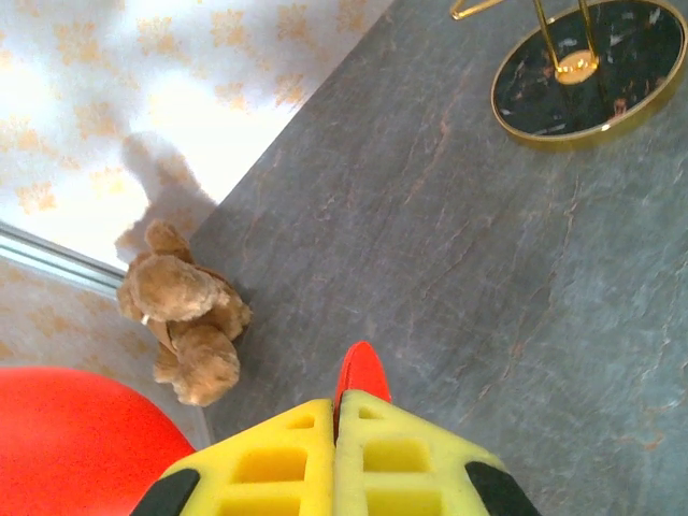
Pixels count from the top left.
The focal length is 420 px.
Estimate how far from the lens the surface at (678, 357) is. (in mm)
274 mm.
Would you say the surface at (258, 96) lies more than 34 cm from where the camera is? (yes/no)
yes
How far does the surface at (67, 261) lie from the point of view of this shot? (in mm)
Roughly 643 mm from the viewpoint.
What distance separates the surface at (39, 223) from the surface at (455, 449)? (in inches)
My estimate is 28.5 in.
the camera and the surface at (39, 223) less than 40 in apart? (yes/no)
yes
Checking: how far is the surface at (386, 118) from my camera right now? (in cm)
I'd estimate 54.8 cm.
